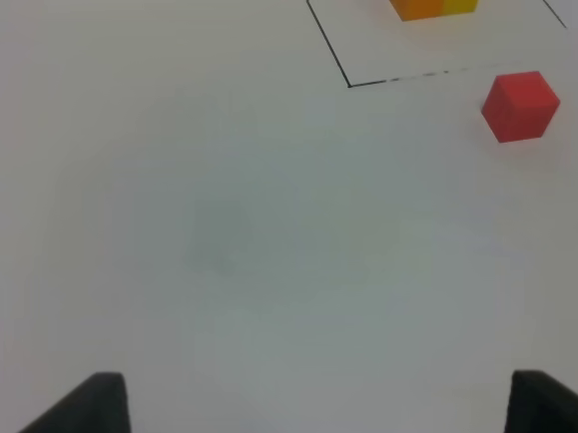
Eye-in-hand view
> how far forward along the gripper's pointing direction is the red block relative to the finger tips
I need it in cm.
37.9
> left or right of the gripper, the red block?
right
